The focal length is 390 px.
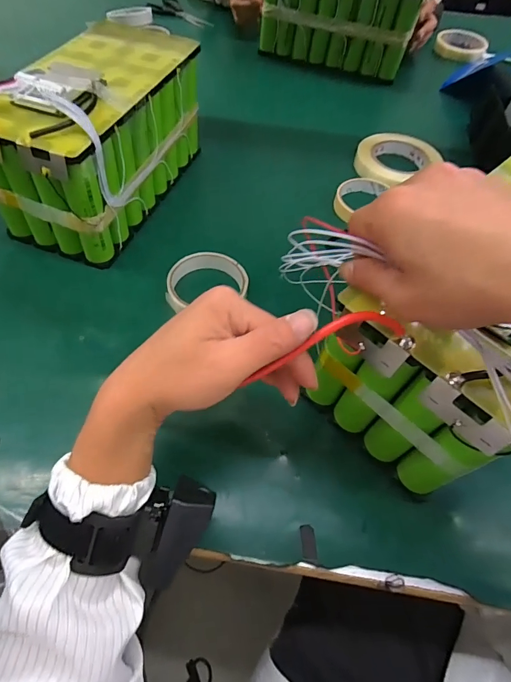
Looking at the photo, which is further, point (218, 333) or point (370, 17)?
point (370, 17)

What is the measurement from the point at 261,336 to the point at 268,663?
15.03 inches

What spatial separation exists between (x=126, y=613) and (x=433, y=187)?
29.3 cm

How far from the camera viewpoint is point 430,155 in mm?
583

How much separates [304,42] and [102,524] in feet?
2.76

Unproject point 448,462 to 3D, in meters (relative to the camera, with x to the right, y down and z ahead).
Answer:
(0.131, 0.083, 0.282)

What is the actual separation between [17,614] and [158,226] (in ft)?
1.35

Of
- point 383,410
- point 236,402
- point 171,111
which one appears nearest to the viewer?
point 383,410

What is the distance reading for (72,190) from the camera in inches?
13.85

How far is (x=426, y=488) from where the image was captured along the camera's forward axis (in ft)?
1.08

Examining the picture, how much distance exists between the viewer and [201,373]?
0.22 m

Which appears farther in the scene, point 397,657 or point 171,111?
point 171,111

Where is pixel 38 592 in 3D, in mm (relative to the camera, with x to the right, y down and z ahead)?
(-120, 138, 213)

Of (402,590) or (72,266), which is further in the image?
(72,266)

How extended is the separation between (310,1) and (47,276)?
650 millimetres

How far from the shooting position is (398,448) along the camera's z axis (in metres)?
0.35

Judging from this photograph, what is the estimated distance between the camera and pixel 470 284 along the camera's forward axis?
183 mm

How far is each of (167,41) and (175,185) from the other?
6.42 inches

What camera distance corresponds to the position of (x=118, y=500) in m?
0.23

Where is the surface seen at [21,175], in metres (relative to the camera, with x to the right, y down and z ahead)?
(-0.229, -0.161, 0.365)

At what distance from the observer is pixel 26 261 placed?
1.429 feet

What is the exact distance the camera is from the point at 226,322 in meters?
0.23

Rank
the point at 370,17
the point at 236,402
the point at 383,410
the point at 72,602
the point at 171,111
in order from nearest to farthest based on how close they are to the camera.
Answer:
the point at 72,602, the point at 383,410, the point at 236,402, the point at 171,111, the point at 370,17
